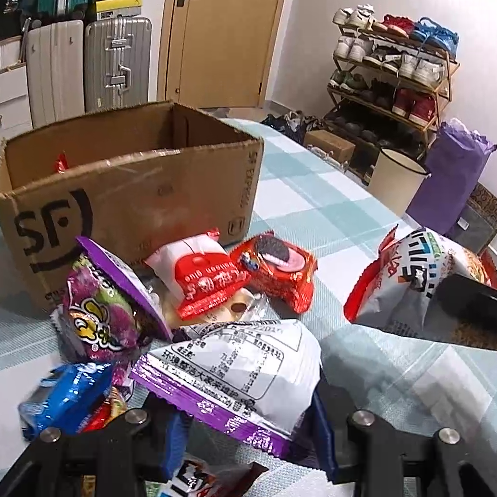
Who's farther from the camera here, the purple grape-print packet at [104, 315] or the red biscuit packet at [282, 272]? The red biscuit packet
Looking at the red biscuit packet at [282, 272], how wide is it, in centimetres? 7.1 centimetres
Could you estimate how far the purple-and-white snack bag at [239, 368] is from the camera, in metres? 0.084 metres
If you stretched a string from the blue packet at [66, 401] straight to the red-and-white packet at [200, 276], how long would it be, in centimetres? 11.8 centimetres
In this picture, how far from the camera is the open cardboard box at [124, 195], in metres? 0.187 metres
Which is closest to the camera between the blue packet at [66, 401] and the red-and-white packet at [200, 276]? The blue packet
